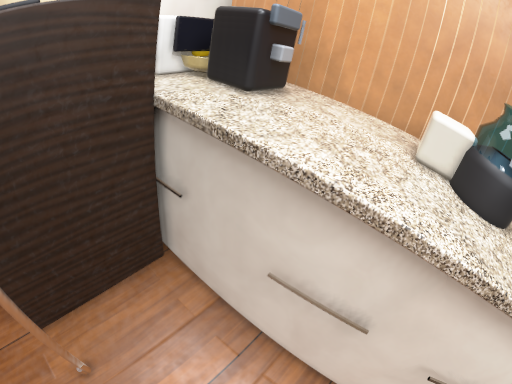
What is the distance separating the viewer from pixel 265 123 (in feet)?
2.354

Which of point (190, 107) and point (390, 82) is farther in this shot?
point (390, 82)

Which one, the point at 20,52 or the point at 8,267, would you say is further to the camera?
the point at 8,267

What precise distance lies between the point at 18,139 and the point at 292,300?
1.028 m

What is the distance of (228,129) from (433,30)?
115.3 cm

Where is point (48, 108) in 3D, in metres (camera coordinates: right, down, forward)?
(-0.598, -0.241, 0.524)

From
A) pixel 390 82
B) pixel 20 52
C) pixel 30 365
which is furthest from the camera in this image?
pixel 390 82

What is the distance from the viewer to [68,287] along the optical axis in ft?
2.781

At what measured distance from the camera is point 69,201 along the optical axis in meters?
0.721

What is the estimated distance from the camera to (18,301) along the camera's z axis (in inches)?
24.84

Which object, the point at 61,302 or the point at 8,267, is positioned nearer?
the point at 8,267

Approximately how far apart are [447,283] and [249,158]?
61.8 cm

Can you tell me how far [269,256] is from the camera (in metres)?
0.811

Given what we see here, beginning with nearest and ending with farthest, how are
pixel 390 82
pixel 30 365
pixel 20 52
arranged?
pixel 20 52 → pixel 30 365 → pixel 390 82

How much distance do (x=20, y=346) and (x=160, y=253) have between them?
3.152ft

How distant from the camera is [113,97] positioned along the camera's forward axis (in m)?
0.688

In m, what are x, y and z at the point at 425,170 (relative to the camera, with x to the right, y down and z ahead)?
(0.557, -0.071, 0.696)

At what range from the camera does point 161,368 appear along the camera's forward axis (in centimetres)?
83.7

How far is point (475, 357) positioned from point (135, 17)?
1.448 m

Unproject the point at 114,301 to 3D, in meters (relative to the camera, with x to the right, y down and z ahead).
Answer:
(-0.703, 0.544, 1.033)

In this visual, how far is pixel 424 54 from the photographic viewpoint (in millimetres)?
927

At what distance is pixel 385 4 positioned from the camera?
92.7 cm

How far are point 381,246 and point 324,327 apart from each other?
425 mm
